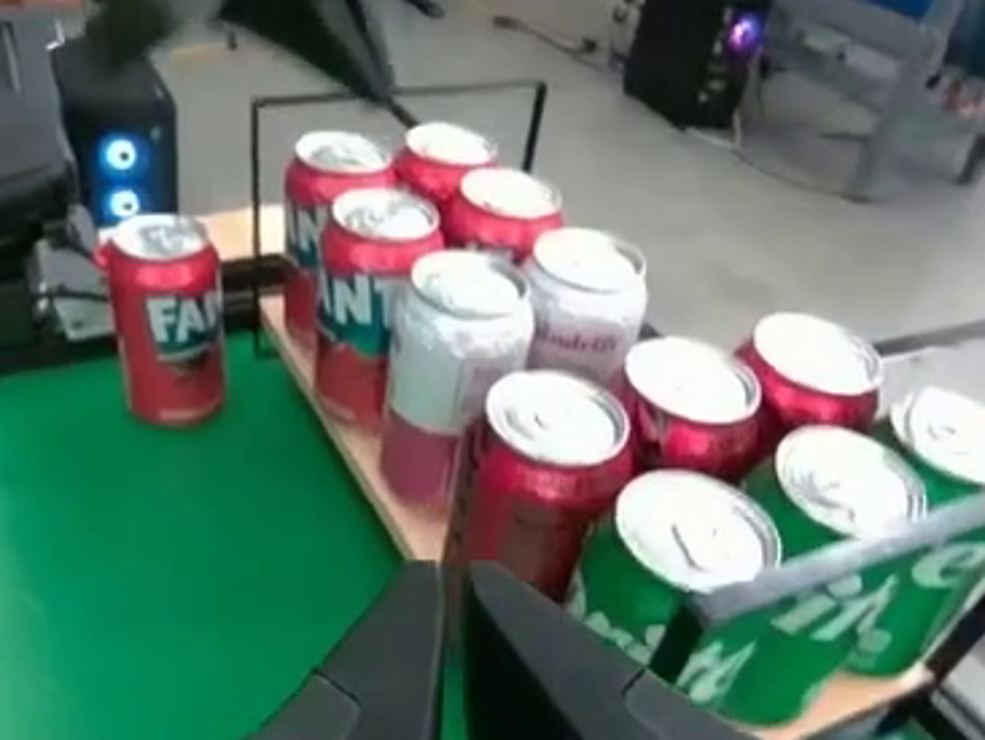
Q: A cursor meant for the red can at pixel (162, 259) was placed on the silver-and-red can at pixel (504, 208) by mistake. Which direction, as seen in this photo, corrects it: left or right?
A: left
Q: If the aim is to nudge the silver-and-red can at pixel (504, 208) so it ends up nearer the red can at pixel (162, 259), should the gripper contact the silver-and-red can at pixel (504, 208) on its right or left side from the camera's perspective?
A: right
